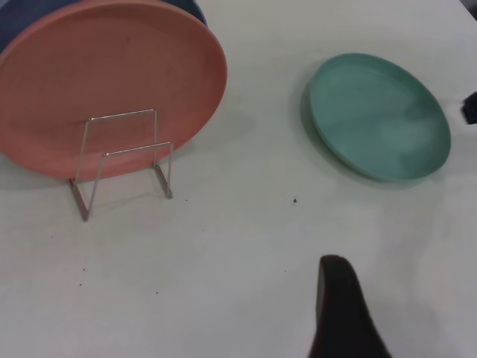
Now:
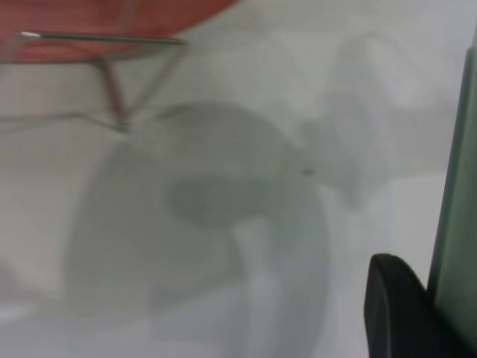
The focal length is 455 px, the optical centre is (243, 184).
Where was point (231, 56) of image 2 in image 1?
[229, 147]
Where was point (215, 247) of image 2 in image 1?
[233, 255]
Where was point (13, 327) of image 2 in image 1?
[125, 303]
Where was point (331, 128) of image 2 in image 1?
[307, 174]
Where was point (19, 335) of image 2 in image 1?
[128, 307]
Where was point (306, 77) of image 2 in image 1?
[284, 147]
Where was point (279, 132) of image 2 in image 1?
[268, 183]
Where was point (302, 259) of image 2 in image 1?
[296, 257]
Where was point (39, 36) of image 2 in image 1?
[120, 161]
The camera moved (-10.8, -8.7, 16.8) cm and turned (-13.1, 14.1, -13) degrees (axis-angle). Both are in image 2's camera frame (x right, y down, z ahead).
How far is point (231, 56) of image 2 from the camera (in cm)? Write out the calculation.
In image 1: (229, 147)
Lens distortion: small
With the camera's turn undone = (229, 147) rotated by (13.1, -14.1, 13) degrees = (133, 19)
Disparity in x = 133 - 231 = -98 px
Pixels from centre = 133 - 243 = -110 px
Depth = (focal length * move right - pixels from centre * move ahead) / disparity = (455 * (-10.8) - (-110) * 16.8) / (-98) = (-4914 - (-1848)) / (-98) = -3066 / (-98) = 31.3 cm
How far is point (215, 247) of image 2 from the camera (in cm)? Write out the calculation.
In image 1: (233, 255)
Lens distortion: small
With the camera's turn undone = (233, 255) rotated by (13.1, -14.1, 13) degrees = (115, 134)
Disparity in y = 134 - 247 = -113 px
Pixels from centre = 134 - 184 = -50 px
Depth = (focal length * move down - pixels from centre * move ahead) / disparity = (455 * (-8.7) - (-50) * 16.8) / (-113) = (-3958.5 - (-840)) / (-113) = -3118.5 / (-113) = 27.6 cm
